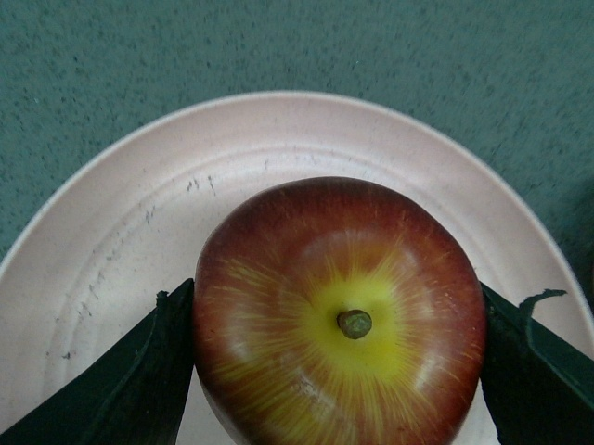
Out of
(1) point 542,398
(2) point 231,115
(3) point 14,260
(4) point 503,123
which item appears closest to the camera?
(1) point 542,398

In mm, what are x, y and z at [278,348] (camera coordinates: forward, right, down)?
(73, -3, 24)

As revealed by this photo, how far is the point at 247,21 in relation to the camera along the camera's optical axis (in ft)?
0.704

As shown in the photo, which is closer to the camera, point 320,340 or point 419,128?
point 320,340

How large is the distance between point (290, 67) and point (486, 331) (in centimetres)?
17.1

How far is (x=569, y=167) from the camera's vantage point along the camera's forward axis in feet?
0.637

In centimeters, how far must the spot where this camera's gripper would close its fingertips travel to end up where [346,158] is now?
8.5

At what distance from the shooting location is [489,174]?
153mm

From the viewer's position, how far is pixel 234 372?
2.89 inches

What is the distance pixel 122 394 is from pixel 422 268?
0.063 m

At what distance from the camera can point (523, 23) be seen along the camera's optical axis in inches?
9.04

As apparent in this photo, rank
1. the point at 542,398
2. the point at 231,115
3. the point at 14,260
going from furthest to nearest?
the point at 231,115 > the point at 14,260 > the point at 542,398

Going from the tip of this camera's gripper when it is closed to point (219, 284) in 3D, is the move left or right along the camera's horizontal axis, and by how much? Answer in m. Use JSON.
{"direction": "left", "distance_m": 0.027}

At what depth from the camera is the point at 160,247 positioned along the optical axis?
0.155 meters

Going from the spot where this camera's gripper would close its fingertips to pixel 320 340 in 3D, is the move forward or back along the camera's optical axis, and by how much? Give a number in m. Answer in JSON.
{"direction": "back", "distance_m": 0.028}

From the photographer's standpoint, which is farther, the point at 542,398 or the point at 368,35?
the point at 368,35

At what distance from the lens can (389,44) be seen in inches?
8.50

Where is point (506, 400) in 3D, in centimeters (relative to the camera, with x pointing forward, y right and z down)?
(8.1, 4.6, 3.8)

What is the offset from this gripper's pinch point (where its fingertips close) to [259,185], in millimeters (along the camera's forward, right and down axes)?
(66, -27, -38)

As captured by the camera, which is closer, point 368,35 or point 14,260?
point 14,260

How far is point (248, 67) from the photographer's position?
203 millimetres

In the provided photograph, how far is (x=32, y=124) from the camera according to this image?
18.3cm

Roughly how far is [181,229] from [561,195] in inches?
7.41

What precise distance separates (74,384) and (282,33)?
20.7cm

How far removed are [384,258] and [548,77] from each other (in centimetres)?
21.0

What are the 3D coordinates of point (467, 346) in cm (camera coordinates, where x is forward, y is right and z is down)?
(7.8, 3.6, 2.5)

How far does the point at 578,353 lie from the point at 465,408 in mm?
24
